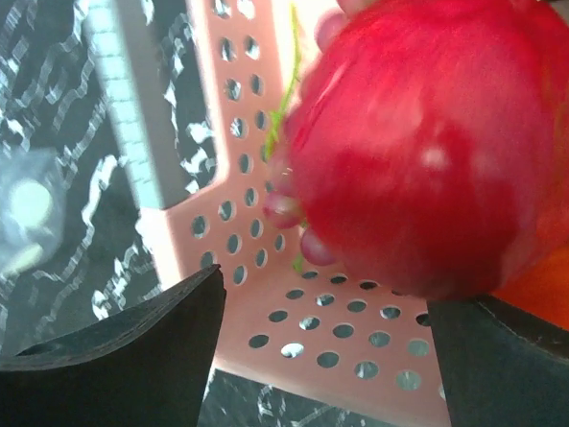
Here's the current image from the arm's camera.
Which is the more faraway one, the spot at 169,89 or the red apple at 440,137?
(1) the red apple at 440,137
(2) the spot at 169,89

(2) the spot at 169,89

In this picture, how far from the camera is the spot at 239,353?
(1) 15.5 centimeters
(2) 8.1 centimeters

(1) 15.5 centimeters

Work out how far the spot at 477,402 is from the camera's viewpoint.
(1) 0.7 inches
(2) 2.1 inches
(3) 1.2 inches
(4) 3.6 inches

(4) 3.6 inches

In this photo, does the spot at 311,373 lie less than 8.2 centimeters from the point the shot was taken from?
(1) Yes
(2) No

(2) No

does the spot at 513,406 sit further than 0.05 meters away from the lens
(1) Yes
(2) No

(1) Yes

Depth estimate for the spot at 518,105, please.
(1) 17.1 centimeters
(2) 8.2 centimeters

(2) 8.2 centimeters

